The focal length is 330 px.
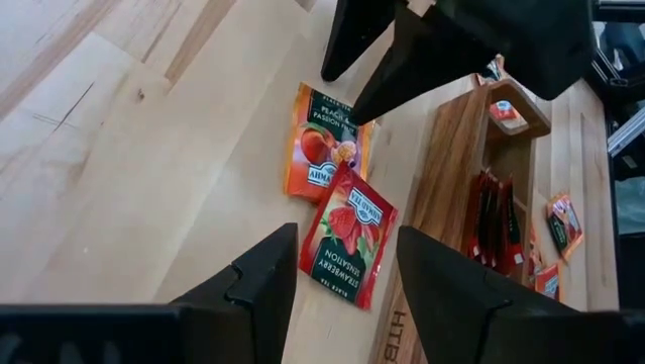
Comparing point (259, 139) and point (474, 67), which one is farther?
point (259, 139)

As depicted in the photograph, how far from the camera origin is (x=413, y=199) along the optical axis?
0.851 feet

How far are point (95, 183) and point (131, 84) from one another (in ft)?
0.18

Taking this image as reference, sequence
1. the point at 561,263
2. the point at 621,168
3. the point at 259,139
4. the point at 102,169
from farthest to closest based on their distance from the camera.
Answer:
1. the point at 621,168
2. the point at 561,263
3. the point at 259,139
4. the point at 102,169

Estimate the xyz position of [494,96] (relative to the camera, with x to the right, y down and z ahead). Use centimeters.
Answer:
(13.8, -6.8, 26.0)

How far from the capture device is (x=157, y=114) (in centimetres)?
17.0

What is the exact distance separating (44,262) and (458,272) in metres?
0.16

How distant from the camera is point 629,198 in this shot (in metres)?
1.89

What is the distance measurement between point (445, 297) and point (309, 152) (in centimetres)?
14.7

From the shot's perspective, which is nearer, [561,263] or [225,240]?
[225,240]

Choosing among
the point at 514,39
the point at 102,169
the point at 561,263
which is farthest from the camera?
the point at 561,263

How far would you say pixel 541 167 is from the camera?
398mm

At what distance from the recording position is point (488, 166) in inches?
11.52

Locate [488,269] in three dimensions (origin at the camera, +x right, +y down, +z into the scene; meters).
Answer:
(0.038, 0.020, 0.074)

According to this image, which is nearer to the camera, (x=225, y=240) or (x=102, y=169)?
(x=102, y=169)

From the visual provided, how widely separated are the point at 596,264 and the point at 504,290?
1.615ft

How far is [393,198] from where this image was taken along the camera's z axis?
24.8 cm

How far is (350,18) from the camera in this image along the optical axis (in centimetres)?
21.4

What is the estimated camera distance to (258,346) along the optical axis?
0.201 ft

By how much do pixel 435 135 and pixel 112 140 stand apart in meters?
0.23

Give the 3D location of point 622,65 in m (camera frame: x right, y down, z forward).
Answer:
(0.571, -0.222, 0.613)

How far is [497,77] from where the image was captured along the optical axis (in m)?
0.38

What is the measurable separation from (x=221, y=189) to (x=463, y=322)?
14.2cm
